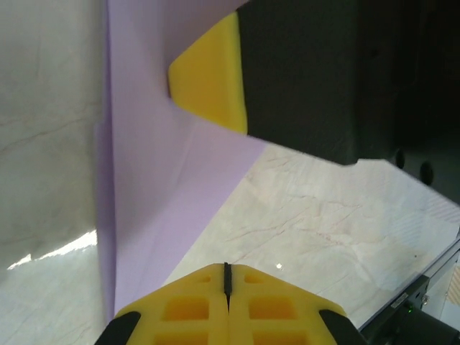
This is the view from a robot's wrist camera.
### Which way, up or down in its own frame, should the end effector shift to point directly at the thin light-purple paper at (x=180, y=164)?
up

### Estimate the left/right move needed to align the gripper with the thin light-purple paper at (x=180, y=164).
left: 21 millimetres

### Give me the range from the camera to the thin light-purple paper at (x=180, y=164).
123 millimetres

